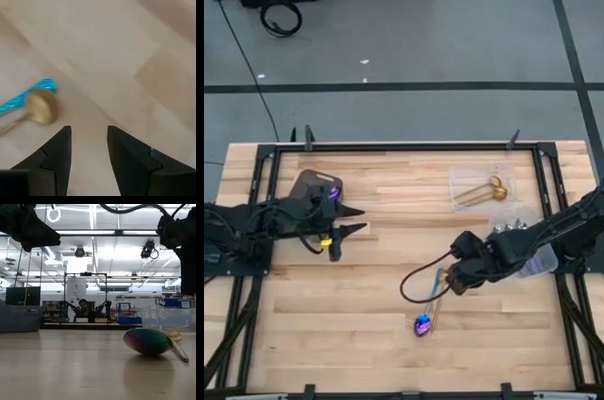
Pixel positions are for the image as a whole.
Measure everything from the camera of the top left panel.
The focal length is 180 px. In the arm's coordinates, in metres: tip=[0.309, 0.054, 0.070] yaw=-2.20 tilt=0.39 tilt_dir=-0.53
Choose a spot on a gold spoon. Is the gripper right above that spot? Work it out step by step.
Gold spoon: pixel (42, 107)
Going straight down, the gripper lands at: (88, 120)
Gap right in the picture ≈ -0.047 m
Gap up in the picture ≈ 0.015 m
Picture right, in the arm's axes = (cos(yaw), sin(yaw)) = (cos(-2.20), sin(-2.20)) = (-0.589, -0.808)
Picture up, in the arm's axes = (-sin(yaw), cos(yaw)) = (0.808, -0.589)
Move = gap right × picture right + gap up × picture up = -0.047 × (-0.589, -0.808) + 0.015 × (0.808, -0.589) = (0.040, 0.029) m
Goal = tip + move = (0.309, 0.054) + (0.040, 0.029) = (0.349, 0.083) m
Length of the move = √(0.040² + 0.029²) = 0.049 m
Lined up (within 0.02 m)? 0.049 ≥ 0.02, so no
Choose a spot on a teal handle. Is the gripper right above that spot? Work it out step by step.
Teal handle: pixel (4, 108)
Going straight down, the gripper lands at: (88, 120)
Gap right in the picture ≈ -0.090 m
Gap up in the picture ≈ 0.013 m
Picture right, in the arm's axes = (cos(yaw), sin(yaw)) = (cos(-2.20), sin(-2.20)) = (-0.589, -0.808)
Picture up, in the arm's axes = (-sin(yaw), cos(yaw)) = (0.808, -0.589)
Move = gap right × picture right + gap up × picture up = -0.090 × (-0.589, -0.808) + 0.013 × (0.808, -0.589) = (0.064, 0.065) m
Goal = tip + move = (0.309, 0.054) + (0.064, 0.065) = (0.373, 0.119) m
Length of the move = √(0.064² + 0.065²) = 0.091 m
Lined up (within 0.02 m)? 0.091 ≥ 0.02, so no
